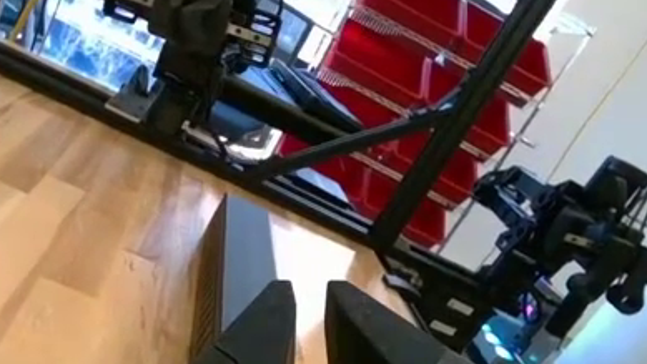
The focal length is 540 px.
Query: I need to know if the surface at (597, 361) is closer than 100 cm to the camera. Return JSON.
Result: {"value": false}
Query: I need to know if the surface at (233, 2) is closer than 90 cm to the camera. Return JSON.
Result: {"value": true}
Query: I need to know if the surface at (268, 276) is closer than 52 cm to the camera. Return JSON.
Result: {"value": true}
Query: I need to know if the surface at (195, 250) is closer than 60 cm to the camera. Return JSON.
Result: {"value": true}
Query: I need to know if the surface at (213, 241) is closer than 75 cm to the camera. Return JSON.
Result: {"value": true}
Query: I need to know if the surface at (85, 165) is closer than 20 cm to the camera. Return JSON.
Result: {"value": false}
